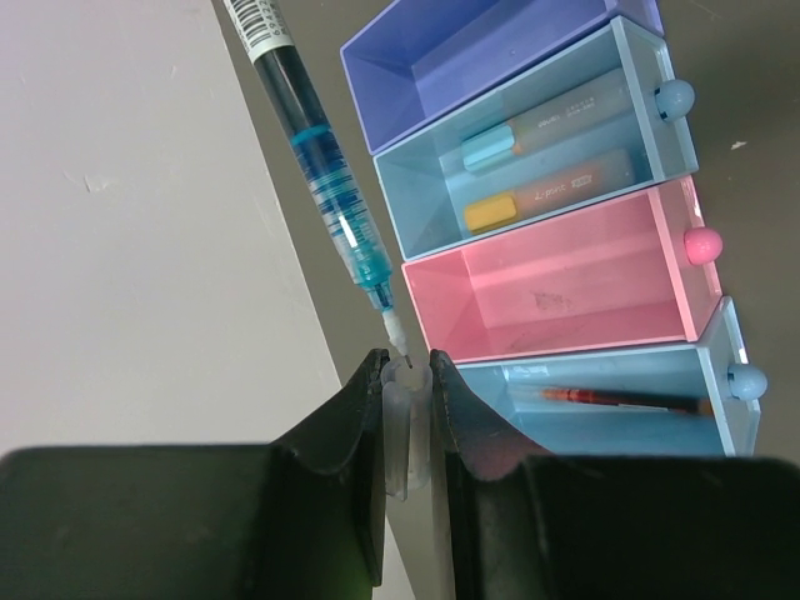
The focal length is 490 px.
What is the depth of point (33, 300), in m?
0.360
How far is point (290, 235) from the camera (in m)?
0.527
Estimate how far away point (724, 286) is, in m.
0.275
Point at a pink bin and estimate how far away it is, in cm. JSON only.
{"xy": [618, 271], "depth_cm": 30.9}
